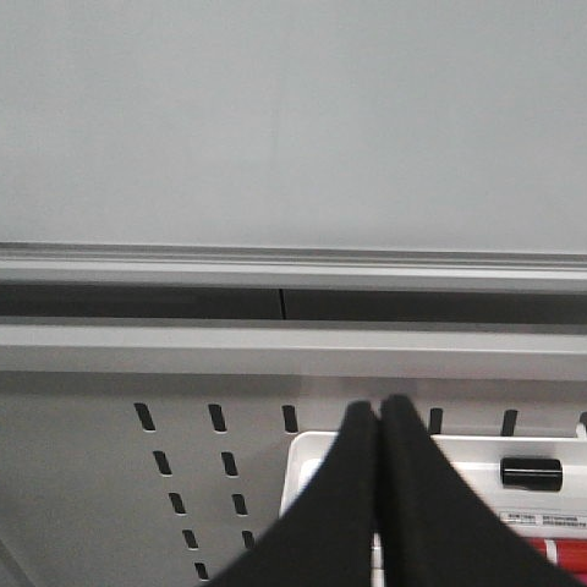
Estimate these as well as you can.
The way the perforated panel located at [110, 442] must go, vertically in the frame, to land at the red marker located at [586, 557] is down.
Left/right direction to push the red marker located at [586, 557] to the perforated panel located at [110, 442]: left.
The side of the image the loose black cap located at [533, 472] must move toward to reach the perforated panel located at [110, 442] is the left.
